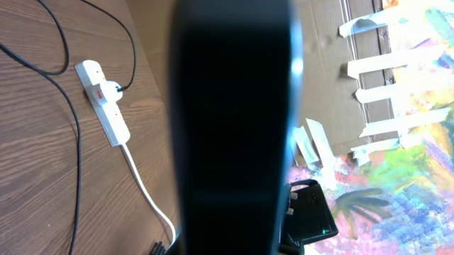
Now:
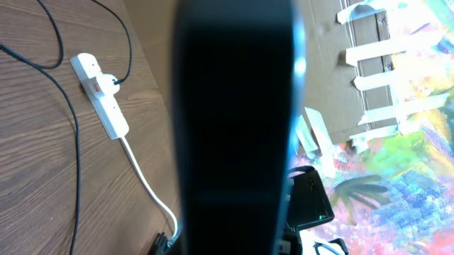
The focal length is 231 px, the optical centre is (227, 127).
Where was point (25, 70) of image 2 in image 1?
[31, 76]
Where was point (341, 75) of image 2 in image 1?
[343, 87]
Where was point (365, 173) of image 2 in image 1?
[366, 186]
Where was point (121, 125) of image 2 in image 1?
[122, 131]
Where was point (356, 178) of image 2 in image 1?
[357, 191]
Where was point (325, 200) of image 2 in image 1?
[328, 214]
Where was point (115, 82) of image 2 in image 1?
[118, 89]
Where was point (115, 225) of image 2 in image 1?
[113, 233]
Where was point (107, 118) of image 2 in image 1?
[109, 125]
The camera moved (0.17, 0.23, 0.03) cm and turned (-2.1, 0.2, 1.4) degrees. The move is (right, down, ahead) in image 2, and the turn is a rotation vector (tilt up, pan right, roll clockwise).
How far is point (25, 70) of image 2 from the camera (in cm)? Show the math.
Match in image 1: (31, 76)
Lens distortion: small
Corrected for the turn = (31, 76) rotated by (2.1, -0.2, -1.4) degrees = (27, 72)
Shift in x = 27 - 25 = 2 px, too small to triangulate
Depth by eye: about 39.6 cm
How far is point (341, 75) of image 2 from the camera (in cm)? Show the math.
Match in image 1: (343, 87)
Lens distortion: small
Corrected for the turn = (343, 87) rotated by (2.1, -0.2, -1.4) degrees = (342, 75)
Shift in x = 342 - 341 = 1 px, too small to triangulate
Depth by eye: about 86.0 cm
